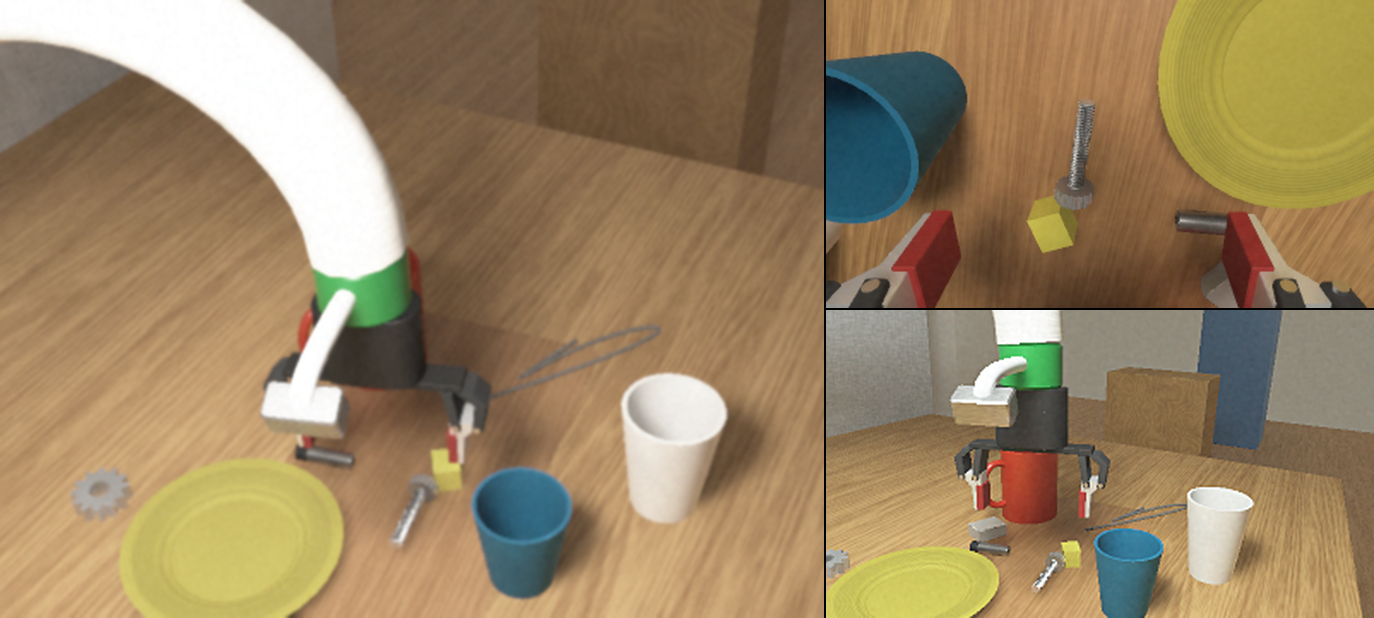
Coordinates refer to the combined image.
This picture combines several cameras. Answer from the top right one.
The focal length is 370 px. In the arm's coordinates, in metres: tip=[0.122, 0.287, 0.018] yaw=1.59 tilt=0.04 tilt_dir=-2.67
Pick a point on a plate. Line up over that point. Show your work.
Plate: pixel (1324, 47)
Going straight down, the gripper lands at: (1104, 135)
Gap right in the picture: about 0.122 m
Gap up in the picture: about 0.056 m
Picture right, in the arm's axes = (cos(yaw), sin(yaw)) = (cos(1.59), sin(1.59)) = (-0.019, 1.000)
Picture up, in the arm's axes = (-sin(yaw), cos(yaw)) = (-1.000, -0.019)
Move = gap right * picture right + gap up * picture up = 0.122 * (-0.019, 1.000) + 0.056 * (-1.000, -0.019) = (-0.058, 0.121) m
Target = tip + move = (0.122, 0.287) + (-0.058, 0.121) = (0.064, 0.408) m
Length of the move = sqrt((-0.058)^2 + 0.121^2) = 0.134 m
Lined up before moving (within 0.02 m)? 0.134 >= 0.02, so no
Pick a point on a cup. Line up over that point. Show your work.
Cup: pixel (847, 131)
Going straight down, the gripper lands at: (1104, 135)
Gap right in the picture: about -0.130 m
Gap up in the picture: about 0.016 m
Picture right, in the arm's axes = (cos(yaw), sin(yaw)) = (cos(1.59), sin(1.59)) = (-0.019, 1.000)
Picture up, in the arm's axes = (-sin(yaw), cos(yaw)) = (-1.000, -0.019)
Move = gap right * picture right + gap up * picture up = -0.130 * (-0.019, 1.000) + 0.016 * (-1.000, -0.019) = (-0.014, -0.130) m
Target = tip + move = (0.122, 0.287) + (-0.014, -0.130) = (0.108, 0.157) m
Length of the move = sqrt((-0.014)^2 + (-0.130)^2) = 0.131 m
Lined up before moving (within 0.02 m)? 0.131 >= 0.02, so no
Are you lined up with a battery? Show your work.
Battery: pixel (1200, 222)
Going straight down, the gripper lands at: (1104, 135)
Gap right in the picture: about 0.061 m
Gap up in the picture: about -0.054 m
Picture right, in the arm's axes = (cos(yaw), sin(yaw)) = (cos(1.59), sin(1.59)) = (-0.019, 1.000)
Picture up, in the arm's axes = (-sin(yaw), cos(yaw)) = (-1.000, -0.019)
Move = gap right * picture right + gap up * picture up = 0.061 * (-0.019, 1.000) + (-0.054) * (-1.000, -0.019) = (0.053, 0.062) m
Target = tip + move = (0.122, 0.287) + (0.053, 0.062) = (0.175, 0.349) m
Length of the move = sqrt(0.053^2 + 0.062^2) = 0.082 m
Lined up (within 0.02 m)? 0.082 >= 0.02, so no
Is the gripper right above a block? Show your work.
Block: pixel (1052, 225)
Going straight down, the gripper lands at: (1104, 135)
Gap right in the picture: about -0.031 m
Gap up in the picture: about -0.050 m
Picture right, in the arm's axes = (cos(yaw), sin(yaw)) = (cos(1.59), sin(1.59)) = (-0.019, 1.000)
Picture up, in the arm's axes = (-sin(yaw), cos(yaw)) = (-1.000, -0.019)
Move = gap right * picture right + gap up * picture up = -0.031 * (-0.019, 1.000) + (-0.050) * (-1.000, -0.019) = (0.051, -0.030) m
Target = tip + move = (0.122, 0.287) + (0.051, -0.030) = (0.173, 0.257) m
Length of the move = sqrt(0.051^2 + (-0.030)^2) = 0.059 m
Lined up (within 0.02 m)? 0.059 >= 0.02, so no
